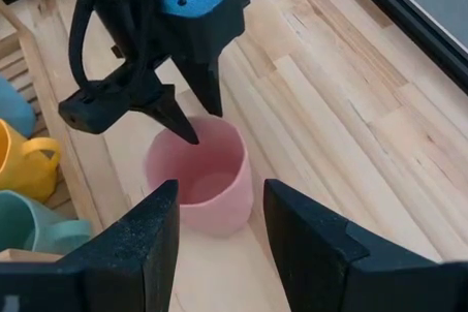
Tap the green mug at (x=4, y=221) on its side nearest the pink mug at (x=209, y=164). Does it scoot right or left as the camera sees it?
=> left
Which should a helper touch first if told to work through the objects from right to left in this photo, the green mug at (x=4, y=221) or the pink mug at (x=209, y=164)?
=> the pink mug
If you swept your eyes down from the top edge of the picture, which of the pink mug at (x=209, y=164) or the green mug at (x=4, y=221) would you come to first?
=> the pink mug
